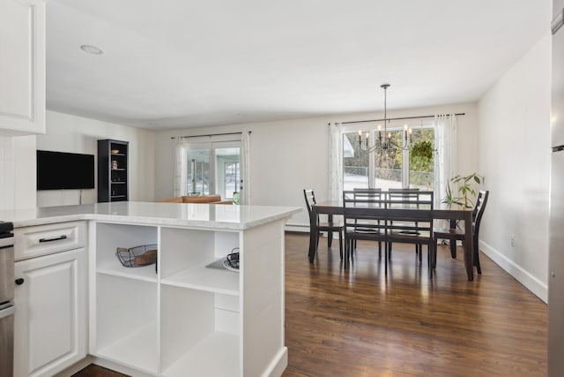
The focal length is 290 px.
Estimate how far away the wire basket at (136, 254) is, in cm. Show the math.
Endpoints: (115, 255), (157, 250)
Actual size ≈ 24.9 cm
Size in the image = √((157 − 115)² + (255 − 250)²) = 42 px
Distance from the camera = focal length × actual size / size in the image = 290 × 24.9 / 42 = 171.9 cm
